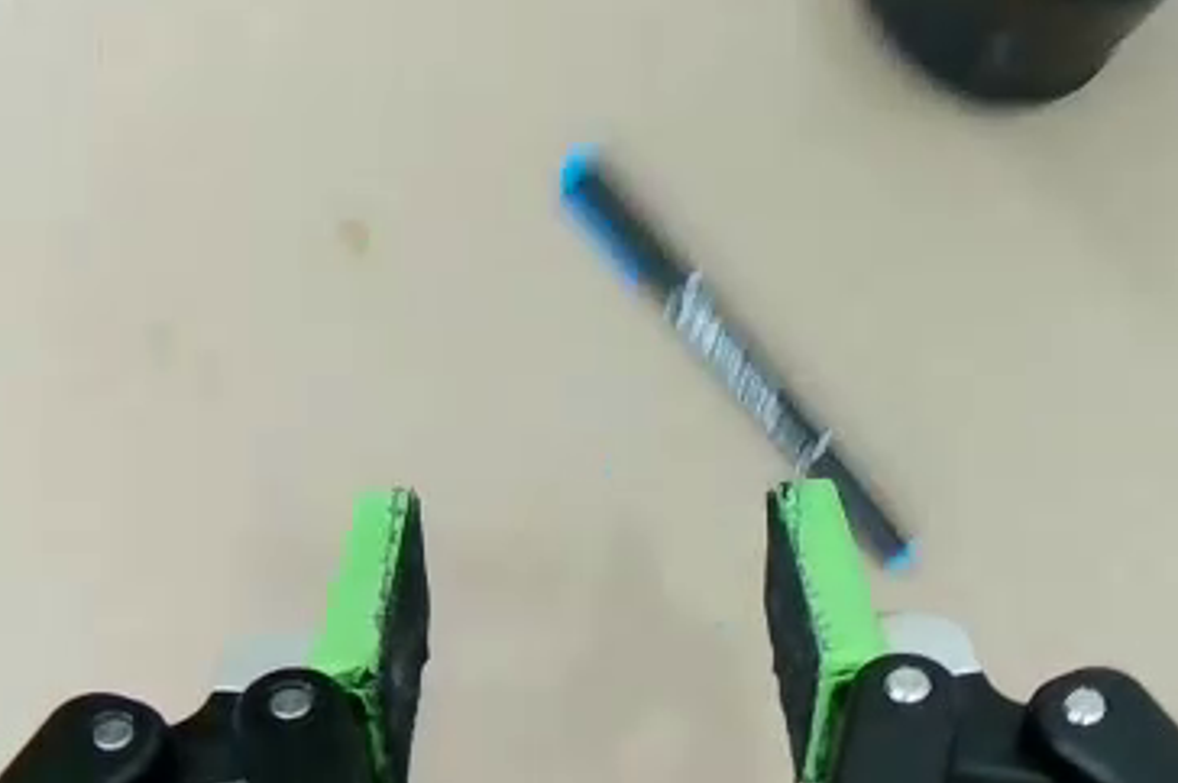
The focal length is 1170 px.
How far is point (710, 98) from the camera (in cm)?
30.8
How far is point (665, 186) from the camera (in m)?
0.304
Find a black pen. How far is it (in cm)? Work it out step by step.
Location: (739, 367)
Edge pixels: (563, 159), (905, 565)
Span in pixels = √((905 − 563)² + (565 − 159)²) = 531 px
Actual span ≈ 13.6 cm
Distance = focal length × actual span / span in pixels = 1170 × 13.6 / 531 = 30.0 cm
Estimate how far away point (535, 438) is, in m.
0.293
